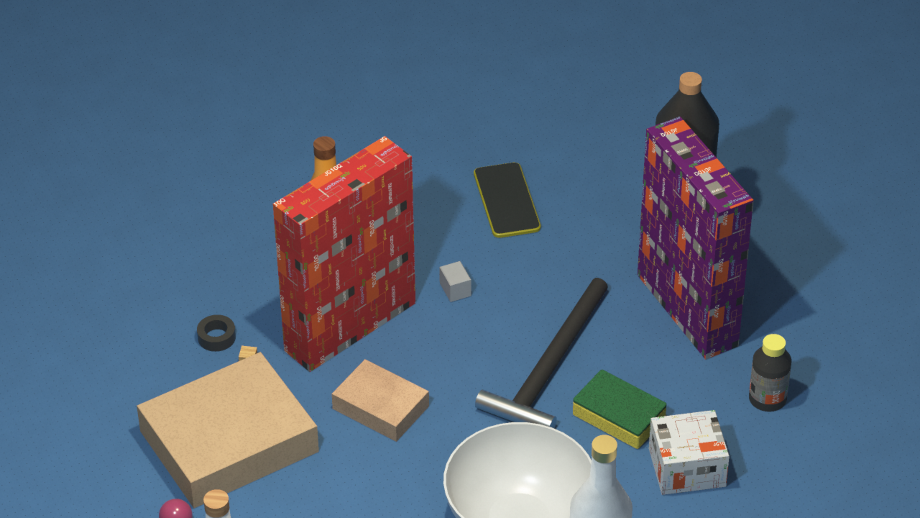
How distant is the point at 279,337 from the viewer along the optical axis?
11.782 feet

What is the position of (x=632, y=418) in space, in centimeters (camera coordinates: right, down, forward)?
(23.1, 21.3, 343.8)

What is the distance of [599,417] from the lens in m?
3.45

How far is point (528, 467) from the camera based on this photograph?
11.125 feet

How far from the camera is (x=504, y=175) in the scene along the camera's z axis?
150.15 inches

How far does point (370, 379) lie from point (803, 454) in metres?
0.59

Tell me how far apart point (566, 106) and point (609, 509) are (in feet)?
3.27

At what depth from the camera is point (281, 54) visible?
4.03 meters

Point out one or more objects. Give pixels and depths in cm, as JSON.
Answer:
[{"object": "box", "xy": [688, 452], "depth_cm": 335.4}, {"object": "phone", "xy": [507, 200], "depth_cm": 377.5}]

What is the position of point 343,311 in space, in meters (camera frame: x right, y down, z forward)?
(-0.160, 0.071, 3.520)

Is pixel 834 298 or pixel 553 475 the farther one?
pixel 834 298

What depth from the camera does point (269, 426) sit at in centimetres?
340.2

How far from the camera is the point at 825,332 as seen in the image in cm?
359.4

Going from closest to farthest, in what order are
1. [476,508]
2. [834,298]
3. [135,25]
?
1. [476,508]
2. [834,298]
3. [135,25]

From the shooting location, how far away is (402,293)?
3599 mm

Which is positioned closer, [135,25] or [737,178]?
[737,178]

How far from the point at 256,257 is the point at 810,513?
2.926ft

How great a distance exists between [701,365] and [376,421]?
461 mm
